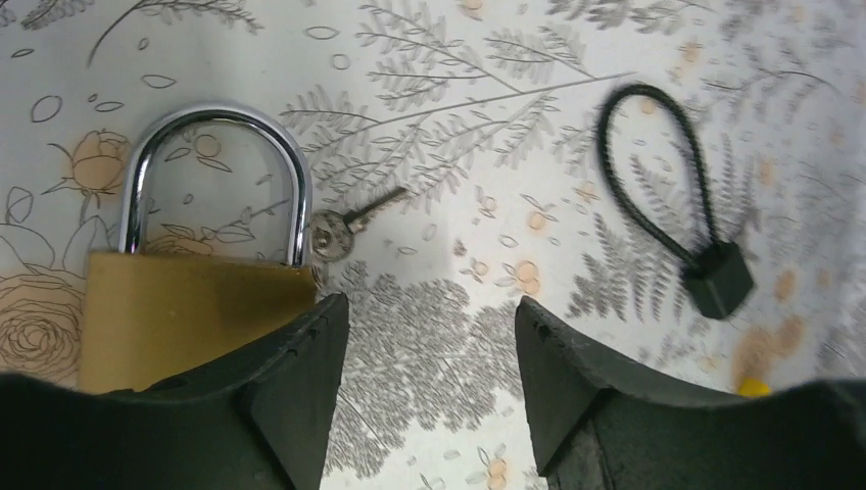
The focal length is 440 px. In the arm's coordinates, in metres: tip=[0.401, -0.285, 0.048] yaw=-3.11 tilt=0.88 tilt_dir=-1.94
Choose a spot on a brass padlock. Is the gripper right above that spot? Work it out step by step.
Brass padlock: at (179, 308)
Where the gripper would land: (395, 289)
Gap right in the picture ≈ -0.075 m
Gap up in the picture ≈ 0.002 m
Picture right, in the arm's axes = (cos(yaw), sin(yaw)) = (cos(-3.11), sin(-3.11)) = (-1.000, -0.032)
Picture up, in the arm's axes = (-sin(yaw), cos(yaw)) = (0.032, -1.000)
Move = gap right × picture right + gap up × picture up = -0.075 × (-1.000, -0.032) + 0.002 × (0.032, -1.000) = (0.075, 0.000) m
Target = tip + move = (0.401, -0.285) + (0.075, 0.000) = (0.476, -0.285) m
Distance to move = √(0.075² + 0.000²) = 0.075 m
Lined up (within 0.02 m)? 0.075 ≥ 0.02, so no
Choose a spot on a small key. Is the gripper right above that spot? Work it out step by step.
Small key: at (335, 227)
Where the gripper would land: (395, 289)
Gap right in the picture ≈ -0.023 m
Gap up in the picture ≈ 0.026 m
Picture right, in the arm's axes = (cos(yaw), sin(yaw)) = (cos(-3.11), sin(-3.11)) = (-1.000, -0.032)
Picture up, in the arm's axes = (-sin(yaw), cos(yaw)) = (0.032, -1.000)
Move = gap right × picture right + gap up × picture up = -0.023 × (-1.000, -0.032) + 0.026 × (0.032, -1.000) = (0.024, -0.025) m
Target = tip + move = (0.401, -0.285) + (0.024, -0.025) = (0.425, -0.310) m
Distance to move = √(0.024² + (-0.025)²) = 0.035 m
Lined up (within 0.02 m)? 0.035 ≥ 0.02, so no
